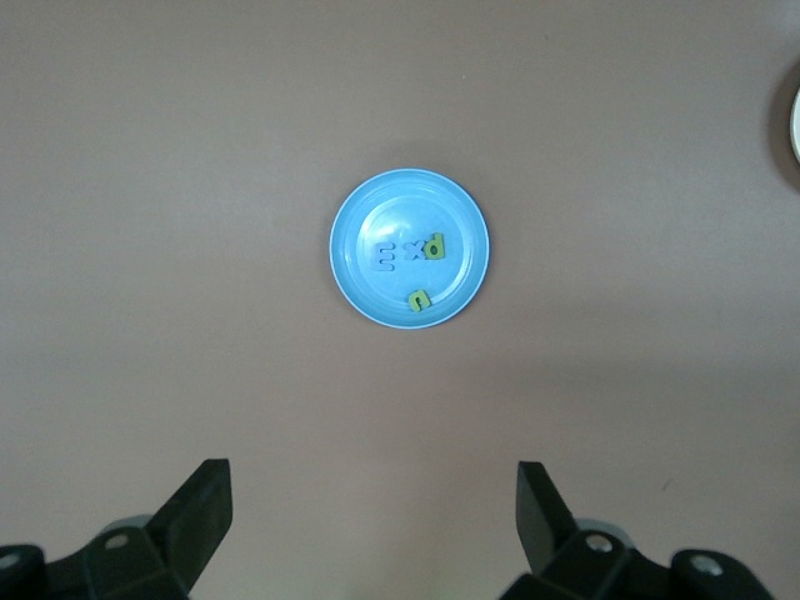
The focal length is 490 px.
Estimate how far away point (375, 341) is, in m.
0.647
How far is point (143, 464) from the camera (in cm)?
68.5
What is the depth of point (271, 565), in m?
0.697
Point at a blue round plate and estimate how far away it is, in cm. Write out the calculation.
Pixel: (375, 213)
Opposite edges: (329, 249), (490, 249)
Apparent size = 490 - 329 = 161 px
Real size ~ 20.2 cm
Distance from the camera = focal length * real size / apparent size = 490 * 20.2 / 161 = 61.5 cm
